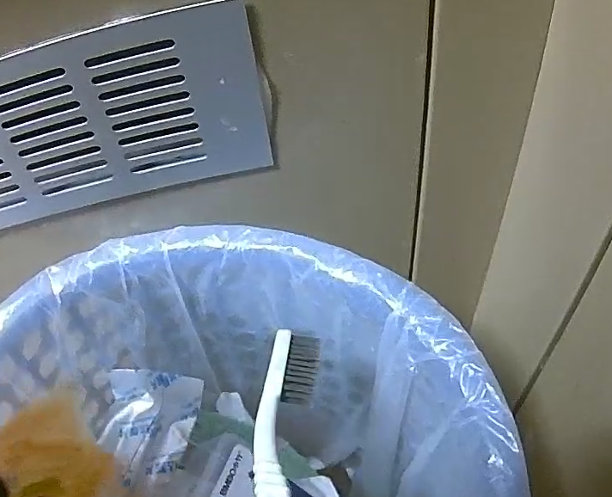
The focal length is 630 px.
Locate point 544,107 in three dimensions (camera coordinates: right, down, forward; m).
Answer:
(0.093, -0.059, 0.238)

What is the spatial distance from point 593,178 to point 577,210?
0.066 ft

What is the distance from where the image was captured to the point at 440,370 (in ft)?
0.746

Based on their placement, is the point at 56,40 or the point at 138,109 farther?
the point at 138,109

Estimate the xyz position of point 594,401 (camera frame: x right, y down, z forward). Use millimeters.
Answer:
(113, 54, 227)

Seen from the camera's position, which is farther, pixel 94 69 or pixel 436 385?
pixel 436 385

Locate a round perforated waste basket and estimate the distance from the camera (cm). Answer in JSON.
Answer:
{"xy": [485, 426], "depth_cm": 20.8}

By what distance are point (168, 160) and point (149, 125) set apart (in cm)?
2.0

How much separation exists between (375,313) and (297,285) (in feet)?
0.118

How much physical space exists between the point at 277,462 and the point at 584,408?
0.491ft

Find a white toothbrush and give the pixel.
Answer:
(271, 434)

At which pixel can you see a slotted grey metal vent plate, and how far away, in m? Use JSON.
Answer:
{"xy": [3, 142], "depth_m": 0.220}

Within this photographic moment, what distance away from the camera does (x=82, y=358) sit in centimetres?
27.6

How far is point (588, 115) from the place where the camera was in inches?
8.04

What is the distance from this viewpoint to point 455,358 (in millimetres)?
223

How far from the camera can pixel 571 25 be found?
20.1 centimetres

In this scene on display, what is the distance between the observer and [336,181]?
0.272 meters

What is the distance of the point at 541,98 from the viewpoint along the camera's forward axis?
239 millimetres

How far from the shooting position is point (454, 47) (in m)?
0.222

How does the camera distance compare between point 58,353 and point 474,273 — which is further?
point 474,273
